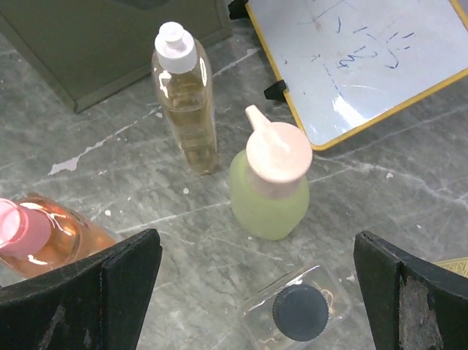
> Which way to the black cap at pixel (301, 313) from the tool tip, left or right?
right
> Which direction and how far sideways to align the fingertips with the orange bottle at pixel (43, 236) in centimeters? A rough figure will do. Write numbers in words.
fourteen centimetres to the left
> Which is closer to the end-of-arm tool, the green bottle at pixel (269, 187) or the yellow label at pixel (461, 266)?
the green bottle
